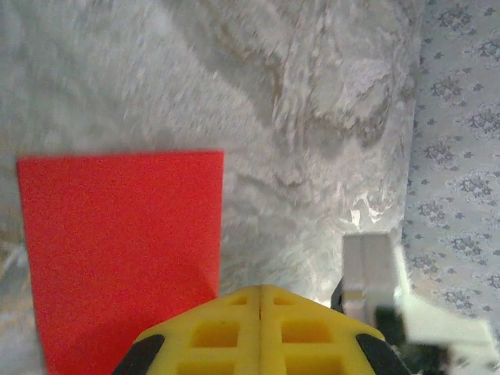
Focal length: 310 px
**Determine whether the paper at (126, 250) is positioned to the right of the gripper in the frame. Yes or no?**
no

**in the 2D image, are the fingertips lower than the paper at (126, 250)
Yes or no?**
yes

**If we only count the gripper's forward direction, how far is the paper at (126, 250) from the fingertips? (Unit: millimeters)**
approximately 52 millimetres

